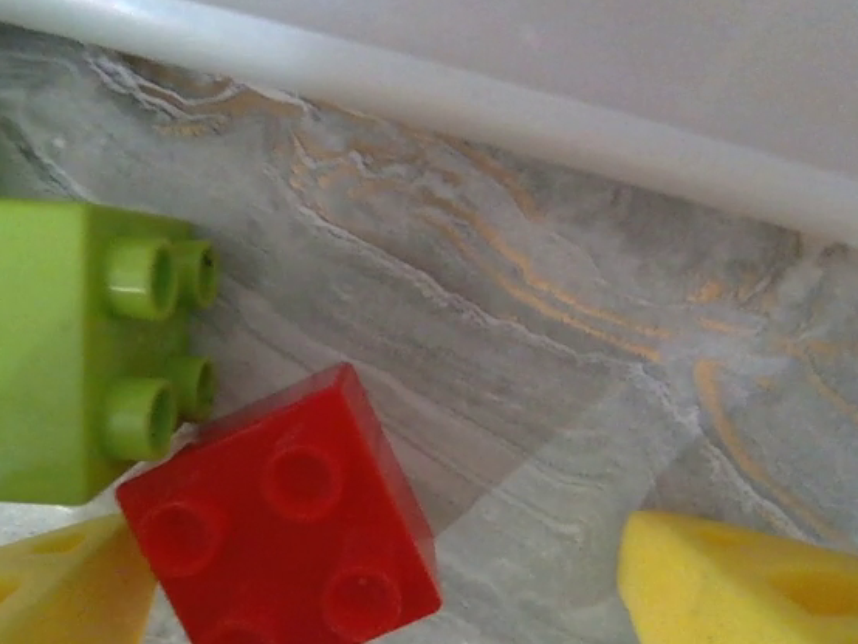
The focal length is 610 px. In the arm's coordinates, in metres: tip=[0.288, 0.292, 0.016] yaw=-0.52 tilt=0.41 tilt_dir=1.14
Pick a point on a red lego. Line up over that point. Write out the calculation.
Red lego: at (282, 534)
Where the gripper would land: (389, 539)
Gap right in the picture ~ -0.012 m
Gap up in the picture ~ 0.009 m
Picture right, in the arm's axes = (cos(yaw), sin(yaw)) = (cos(-0.52), sin(-0.52)) = (0.868, -0.497)
Picture up, in the arm's axes = (-sin(yaw), cos(yaw)) = (0.497, 0.868)
Move = gap right * picture right + gap up * picture up = -0.012 * (0.868, -0.497) + 0.009 * (0.497, 0.868) = (-0.006, 0.014) m
Goal = tip + move = (0.288, 0.292) + (-0.006, 0.014) = (0.282, 0.306) m
Length of the move = sqrt((-0.006)**2 + 0.014**2) = 0.015 m
Lined up before moving (within 0.02 m)? 0.015 < 0.02, so yes
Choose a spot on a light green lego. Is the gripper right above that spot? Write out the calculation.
Light green lego: at (17, 344)
Where the gripper would land: (389, 539)
Gap right in the picture ~ -0.036 m
Gap up in the picture ~ 0.033 m
Picture right, in the arm's axes = (cos(yaw), sin(yaw)) = (cos(-0.52), sin(-0.52)) = (0.868, -0.497)
Picture up, in the arm's axes = (-sin(yaw), cos(yaw)) = (0.497, 0.868)
Move = gap right * picture right + gap up * picture up = -0.036 * (0.868, -0.497) + 0.033 * (0.497, 0.868) = (-0.015, 0.047) m
Goal = tip + move = (0.288, 0.292) + (-0.015, 0.047) = (0.273, 0.339) m
Length of the move = sqrt((-0.015)**2 + 0.047**2) = 0.049 m
Lined up (within 0.02 m)? 0.049 >= 0.02, so no
